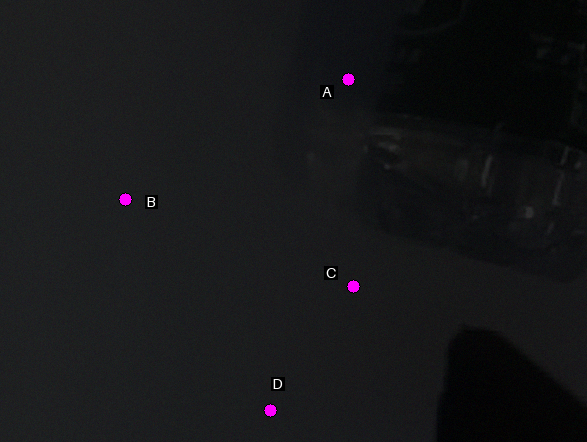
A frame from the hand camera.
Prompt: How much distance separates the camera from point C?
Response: 0.303 metres

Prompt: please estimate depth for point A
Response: 0.300 metres

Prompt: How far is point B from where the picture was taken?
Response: 0.293 metres

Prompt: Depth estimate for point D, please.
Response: 0.302 metres

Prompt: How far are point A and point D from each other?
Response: 0.094 metres

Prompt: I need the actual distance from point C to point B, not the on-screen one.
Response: 0.068 metres

